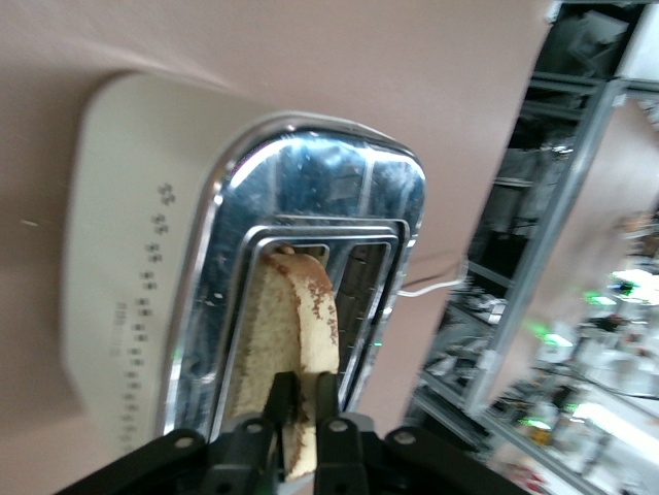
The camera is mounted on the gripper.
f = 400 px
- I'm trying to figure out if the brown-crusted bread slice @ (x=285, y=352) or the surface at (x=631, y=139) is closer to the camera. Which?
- Of the brown-crusted bread slice @ (x=285, y=352) and the surface at (x=631, y=139), the one in front from the camera's view is the brown-crusted bread slice @ (x=285, y=352).
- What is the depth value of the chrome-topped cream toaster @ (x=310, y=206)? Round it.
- The z-distance from the camera to the chrome-topped cream toaster @ (x=310, y=206) is 17 centimeters.
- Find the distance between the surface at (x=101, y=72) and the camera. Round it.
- The camera is separated from the surface at (x=101, y=72) by 26 centimeters.
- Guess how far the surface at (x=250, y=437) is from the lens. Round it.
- Seen from the camera, the surface at (x=250, y=437) lies at a depth of 11 centimeters.
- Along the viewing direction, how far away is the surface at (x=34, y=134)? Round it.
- The camera sees the surface at (x=34, y=134) at a depth of 24 centimeters.
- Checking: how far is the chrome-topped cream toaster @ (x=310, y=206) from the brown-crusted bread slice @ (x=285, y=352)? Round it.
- In the real scene, the chrome-topped cream toaster @ (x=310, y=206) and the brown-crusted bread slice @ (x=285, y=352) are separated by 6 centimeters, point to point.
